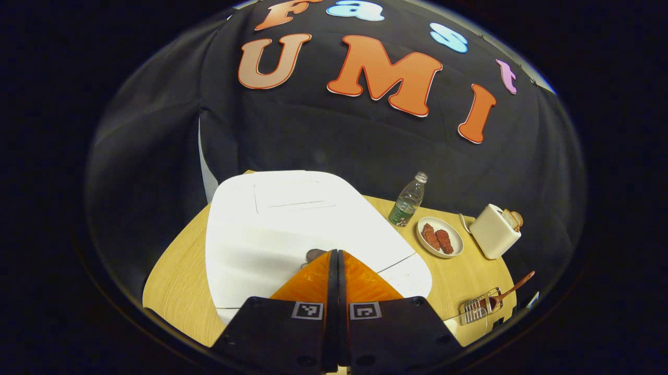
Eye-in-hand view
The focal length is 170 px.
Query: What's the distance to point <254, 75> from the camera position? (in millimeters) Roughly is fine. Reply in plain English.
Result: Maybe 434 mm.
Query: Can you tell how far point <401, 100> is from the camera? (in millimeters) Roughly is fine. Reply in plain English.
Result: Close to 432 mm.
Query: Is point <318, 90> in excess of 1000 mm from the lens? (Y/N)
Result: N
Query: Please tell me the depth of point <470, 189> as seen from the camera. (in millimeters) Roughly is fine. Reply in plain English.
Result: It's roughly 542 mm from the lens.
